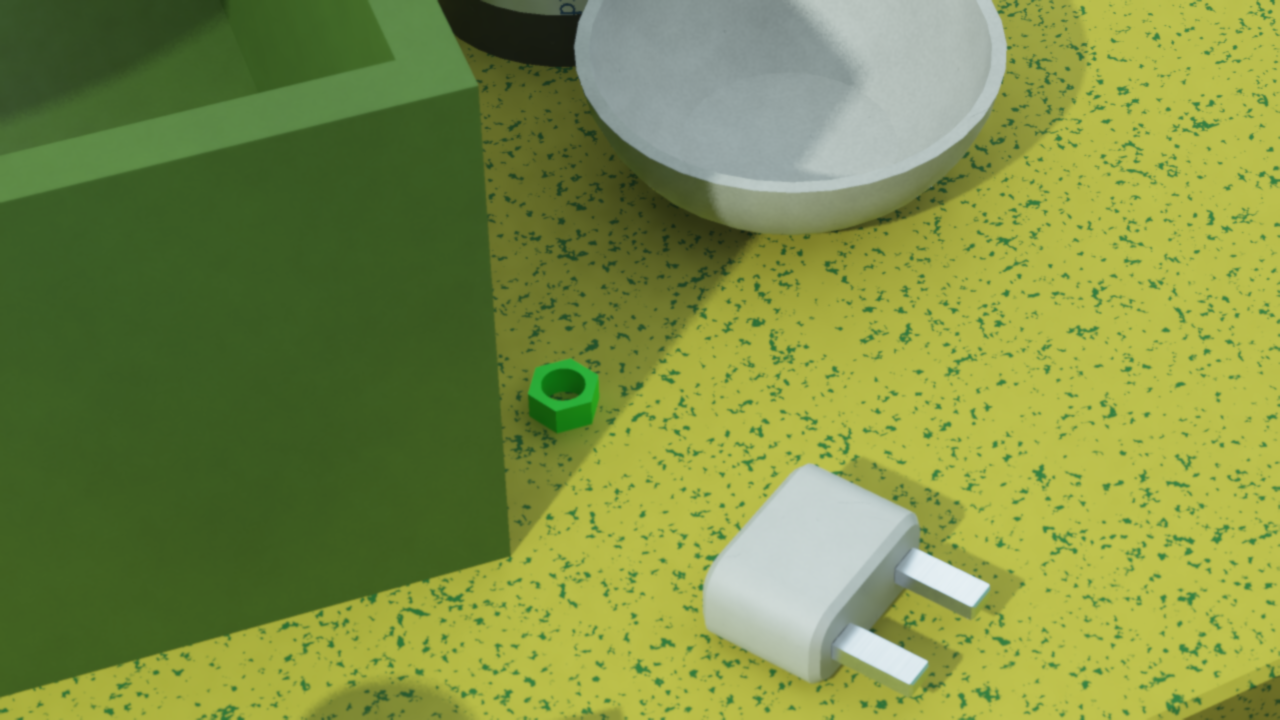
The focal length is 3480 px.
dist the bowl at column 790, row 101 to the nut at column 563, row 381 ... 0.10m
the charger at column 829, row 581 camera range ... 0.64m
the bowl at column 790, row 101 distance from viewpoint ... 0.75m
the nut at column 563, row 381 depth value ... 0.70m
